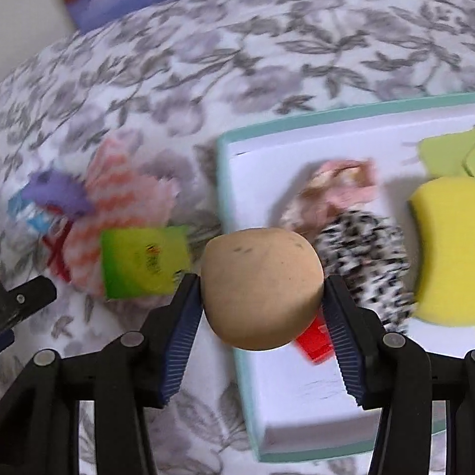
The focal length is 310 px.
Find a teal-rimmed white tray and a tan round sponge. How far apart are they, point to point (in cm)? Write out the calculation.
Teal-rimmed white tray: pixel (295, 397), depth ≈ 17.3 cm
Tan round sponge: pixel (261, 290), depth ≈ 10.3 cm
Gap in the image plane ≈ 10.3 cm
Depth gap = 17.3 - 10.3 = 7.0 cm
Straight-line distance = √(gap in the image plane² + depth gap²) = √(10.3² + 7.0²) = 12.5 cm
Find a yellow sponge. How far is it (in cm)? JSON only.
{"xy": [466, 248], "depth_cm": 15.9}
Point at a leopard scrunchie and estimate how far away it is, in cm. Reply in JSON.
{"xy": [364, 248], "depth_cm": 15.5}
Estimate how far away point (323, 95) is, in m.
0.26
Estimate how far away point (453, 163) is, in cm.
21.2
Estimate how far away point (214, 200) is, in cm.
24.3
